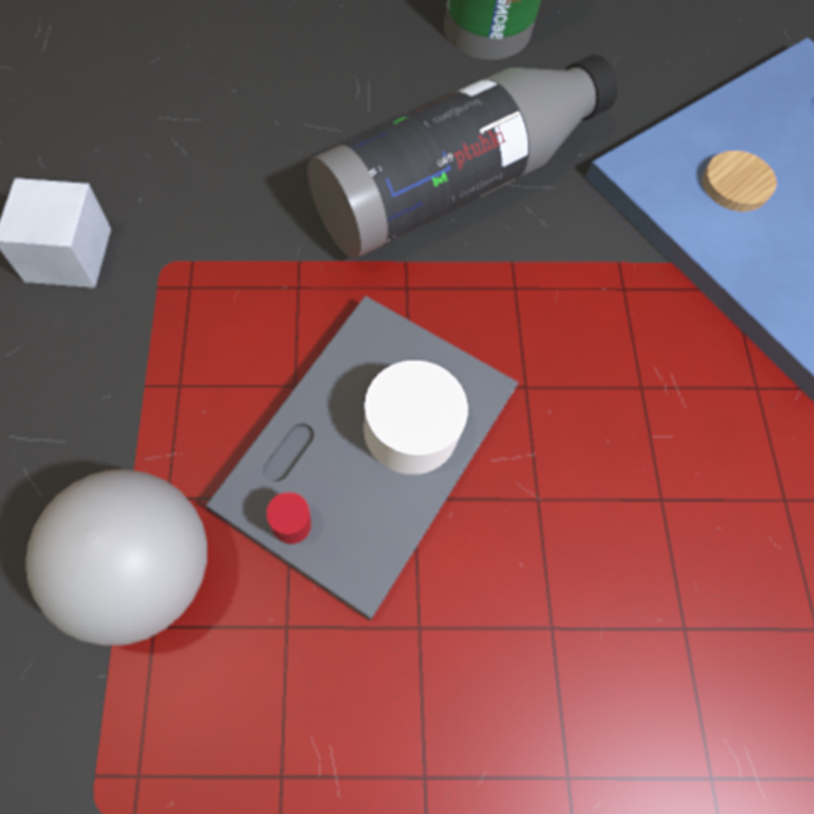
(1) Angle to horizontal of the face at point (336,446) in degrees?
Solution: 0
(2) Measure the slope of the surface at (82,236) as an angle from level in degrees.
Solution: 89
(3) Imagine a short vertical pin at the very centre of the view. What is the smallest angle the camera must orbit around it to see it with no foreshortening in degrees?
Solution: 66
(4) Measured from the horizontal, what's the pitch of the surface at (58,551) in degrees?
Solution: 23
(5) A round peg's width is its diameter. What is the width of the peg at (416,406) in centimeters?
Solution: 4
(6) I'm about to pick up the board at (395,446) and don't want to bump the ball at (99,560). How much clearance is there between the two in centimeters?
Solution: 1
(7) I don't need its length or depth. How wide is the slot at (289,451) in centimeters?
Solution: 1
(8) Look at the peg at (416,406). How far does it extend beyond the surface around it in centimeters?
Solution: 3
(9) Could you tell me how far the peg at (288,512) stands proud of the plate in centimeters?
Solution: 2
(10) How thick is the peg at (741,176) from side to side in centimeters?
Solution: 4
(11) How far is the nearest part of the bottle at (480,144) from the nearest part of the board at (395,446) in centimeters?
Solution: 2
